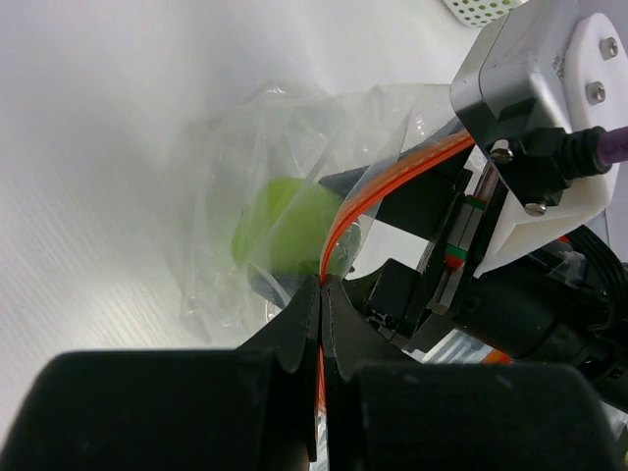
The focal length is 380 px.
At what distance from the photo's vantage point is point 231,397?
32mm

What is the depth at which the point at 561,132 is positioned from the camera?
3.47 inches

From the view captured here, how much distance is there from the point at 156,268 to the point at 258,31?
19.3 centimetres

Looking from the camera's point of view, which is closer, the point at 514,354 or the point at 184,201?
the point at 514,354

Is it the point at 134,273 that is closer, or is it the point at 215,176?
the point at 134,273

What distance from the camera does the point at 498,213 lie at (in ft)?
0.456

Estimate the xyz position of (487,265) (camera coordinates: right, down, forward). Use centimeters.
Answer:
(5.8, 1.0, 13.3)

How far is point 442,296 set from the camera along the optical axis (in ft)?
0.433

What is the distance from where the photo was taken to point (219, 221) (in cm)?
28.8

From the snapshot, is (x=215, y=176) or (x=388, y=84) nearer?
(x=215, y=176)

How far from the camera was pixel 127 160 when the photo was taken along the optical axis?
25.0cm

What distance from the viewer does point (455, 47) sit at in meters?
0.417

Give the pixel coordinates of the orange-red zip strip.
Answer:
(392, 181)

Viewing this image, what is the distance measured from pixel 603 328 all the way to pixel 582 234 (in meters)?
0.037

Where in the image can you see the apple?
(286, 226)

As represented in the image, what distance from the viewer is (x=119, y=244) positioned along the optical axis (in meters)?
0.252

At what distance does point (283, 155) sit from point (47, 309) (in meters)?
0.193

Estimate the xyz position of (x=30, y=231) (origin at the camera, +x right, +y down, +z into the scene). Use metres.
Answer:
(-0.171, -0.003, 0.225)

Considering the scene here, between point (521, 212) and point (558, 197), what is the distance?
14 mm
